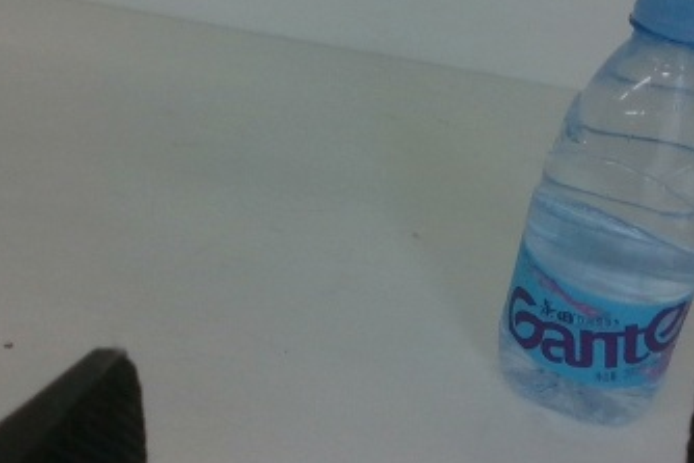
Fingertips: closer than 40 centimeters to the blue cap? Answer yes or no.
Yes.
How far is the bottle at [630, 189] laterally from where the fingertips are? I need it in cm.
7.8 to the right
